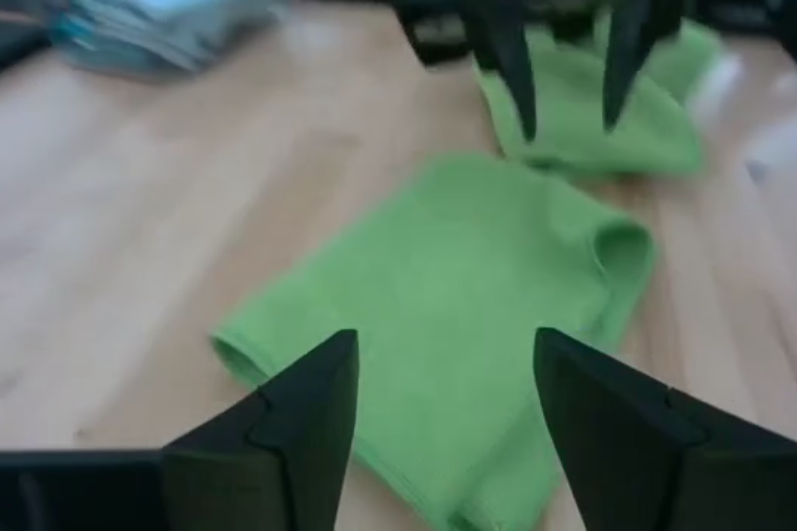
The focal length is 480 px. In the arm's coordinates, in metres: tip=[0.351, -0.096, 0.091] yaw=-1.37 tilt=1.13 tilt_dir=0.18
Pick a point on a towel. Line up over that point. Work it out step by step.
Towel: pixel (446, 303)
Going straight down, the gripper lands at: (421, 501)
Error right in the image ≈ 0.015 m
Error up in the image ≈ 0.100 m
Image right, in the arm's axes = (cos(yaw), sin(yaw)) = (cos(-1.37), sin(-1.37)) = (0.199, -0.980)
Image up, in the arm's axes = (-sin(yaw), cos(yaw)) = (0.980, 0.199)
Move = error right × image right + error up × image up = 0.015 × (0.199, -0.980) + 0.100 × (0.980, 0.199) = (0.101, 0.005) m
Target = tip + move = (0.351, -0.096) + (0.101, 0.005) = (0.452, -0.091) m
Distance to move = √(0.101² + 0.005²) = 0.101 m
Already lined up (within 0.02 m)? 0.101 ≥ 0.02, so no
